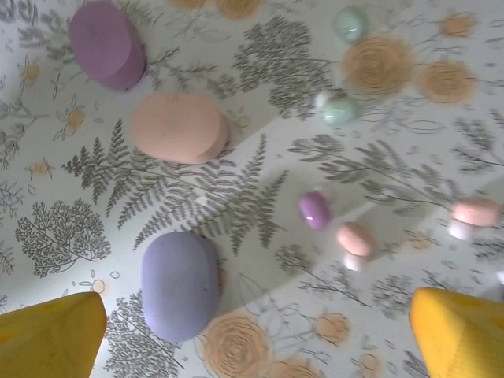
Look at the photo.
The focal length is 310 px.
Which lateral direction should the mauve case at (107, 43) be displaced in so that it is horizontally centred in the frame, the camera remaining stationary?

right

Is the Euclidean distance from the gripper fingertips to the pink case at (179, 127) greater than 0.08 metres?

yes

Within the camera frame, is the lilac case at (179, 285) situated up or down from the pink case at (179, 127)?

down

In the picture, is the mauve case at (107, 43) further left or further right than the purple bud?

left

